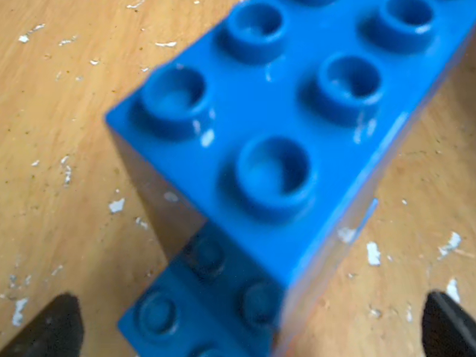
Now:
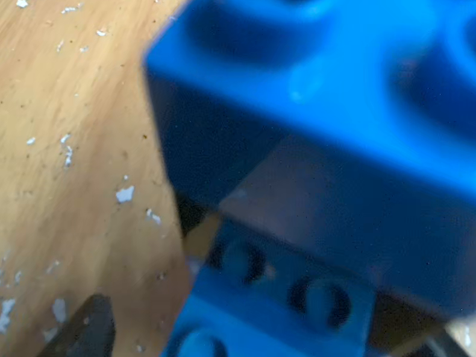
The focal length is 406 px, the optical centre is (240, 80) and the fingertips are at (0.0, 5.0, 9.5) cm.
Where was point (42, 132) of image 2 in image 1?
[44, 155]
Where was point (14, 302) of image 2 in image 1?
[25, 301]
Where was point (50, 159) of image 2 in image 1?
[52, 178]
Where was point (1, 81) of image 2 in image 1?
[8, 111]
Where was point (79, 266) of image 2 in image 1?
[79, 269]
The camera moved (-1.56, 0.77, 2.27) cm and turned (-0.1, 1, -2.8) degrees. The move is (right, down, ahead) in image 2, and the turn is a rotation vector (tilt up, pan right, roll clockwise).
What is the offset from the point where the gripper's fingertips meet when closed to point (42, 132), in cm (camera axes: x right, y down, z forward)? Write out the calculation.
In image 1: (44, 155)
Lens distortion: small, but non-square pixels can throw off triangulation
Depth ≈ 15.7 cm
Right of the camera = (x − centre x) × depth ÷ focal length = (42 − 240) × 15.7 ÷ 406 = -7.7 cm
Down from the camera = (y − centre y) × depth ÷ focal length = (132 − 80) × 15.7 ÷ 406 = 2.0 cm
From the fingertips = (right, down, depth) − fingertips = (-7.7, 2.0, 15.7) − (0.0, 5.0, 9.5) = (-7.7, -3.0, 6.2) cm
Between the fingers? no
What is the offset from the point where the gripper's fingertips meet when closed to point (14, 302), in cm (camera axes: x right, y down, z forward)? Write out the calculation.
In image 1: (25, 301)
Lens distortion: small, but non-square pixels can throw off triangulation
Depth ≈ 12.1 cm
Right of the camera ≈ -6.8 cm
Down from the camera ≈ 6.2 cm
From the fingertips = (right, down, depth) − fingertips = (-6.8, 6.2, 12.1) − (0.0, 5.0, 9.5) = (-6.8, 1.2, 2.6) cm
Between the fingers? no
